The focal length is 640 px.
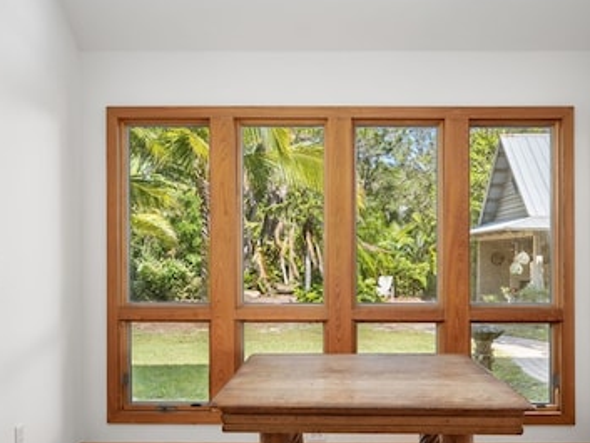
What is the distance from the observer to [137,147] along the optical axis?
4312 millimetres

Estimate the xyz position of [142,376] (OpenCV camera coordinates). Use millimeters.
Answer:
(-998, 1025, 4230)

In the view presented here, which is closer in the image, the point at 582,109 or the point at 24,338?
the point at 24,338

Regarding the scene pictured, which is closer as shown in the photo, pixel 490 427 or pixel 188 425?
pixel 490 427

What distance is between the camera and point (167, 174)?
14.1ft

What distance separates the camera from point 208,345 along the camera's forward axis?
13.8 ft

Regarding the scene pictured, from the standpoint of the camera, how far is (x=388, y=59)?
13.6ft

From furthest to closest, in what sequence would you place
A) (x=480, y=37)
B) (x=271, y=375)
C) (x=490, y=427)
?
(x=480, y=37), (x=271, y=375), (x=490, y=427)

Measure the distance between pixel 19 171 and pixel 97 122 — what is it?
0.90 m

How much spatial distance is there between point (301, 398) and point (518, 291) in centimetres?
223

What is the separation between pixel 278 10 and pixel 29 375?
252 centimetres

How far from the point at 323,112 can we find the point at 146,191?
1271 millimetres

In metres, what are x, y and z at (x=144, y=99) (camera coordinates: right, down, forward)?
(-0.96, -0.77, 4.21)

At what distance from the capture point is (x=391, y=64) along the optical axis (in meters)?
4.13

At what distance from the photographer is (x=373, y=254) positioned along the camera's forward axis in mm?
4205

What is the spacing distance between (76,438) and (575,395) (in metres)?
3.19

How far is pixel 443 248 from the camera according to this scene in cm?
411

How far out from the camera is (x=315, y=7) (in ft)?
12.9

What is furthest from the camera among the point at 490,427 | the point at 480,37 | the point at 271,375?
the point at 480,37

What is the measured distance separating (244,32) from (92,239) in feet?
5.33

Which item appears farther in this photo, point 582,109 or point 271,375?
point 582,109

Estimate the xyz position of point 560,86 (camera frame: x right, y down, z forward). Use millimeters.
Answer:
(1696, -861, 4083)

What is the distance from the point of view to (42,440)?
3.60 meters
